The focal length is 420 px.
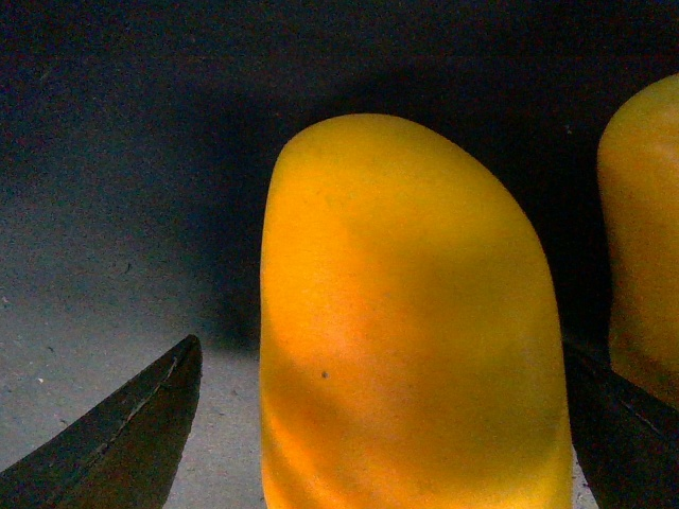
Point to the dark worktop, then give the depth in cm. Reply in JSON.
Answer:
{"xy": [107, 211], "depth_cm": 11.1}

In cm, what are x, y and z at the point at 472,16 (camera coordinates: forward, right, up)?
(10.6, 3.3, 6.1)

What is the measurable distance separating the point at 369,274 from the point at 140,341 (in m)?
0.079

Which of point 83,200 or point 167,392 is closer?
point 167,392

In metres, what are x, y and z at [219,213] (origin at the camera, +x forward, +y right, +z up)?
(0.111, -0.032, 0.012)

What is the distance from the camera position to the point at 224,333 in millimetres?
116

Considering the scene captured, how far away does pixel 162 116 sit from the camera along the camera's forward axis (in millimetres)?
107

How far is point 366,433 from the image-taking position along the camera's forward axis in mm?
68

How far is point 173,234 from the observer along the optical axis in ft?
0.367

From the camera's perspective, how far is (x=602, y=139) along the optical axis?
9.3 cm

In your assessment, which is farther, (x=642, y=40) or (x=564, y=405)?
(x=642, y=40)

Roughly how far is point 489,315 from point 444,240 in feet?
0.048

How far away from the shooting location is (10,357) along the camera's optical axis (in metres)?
0.117

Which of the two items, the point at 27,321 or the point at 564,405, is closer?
the point at 564,405

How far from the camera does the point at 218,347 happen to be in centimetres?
11.6

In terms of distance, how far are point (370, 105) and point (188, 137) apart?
48 millimetres

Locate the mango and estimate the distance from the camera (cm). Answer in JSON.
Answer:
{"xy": [410, 265], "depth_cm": 6.9}

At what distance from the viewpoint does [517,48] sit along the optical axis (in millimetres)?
107

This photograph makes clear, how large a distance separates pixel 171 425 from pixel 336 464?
1.43 inches
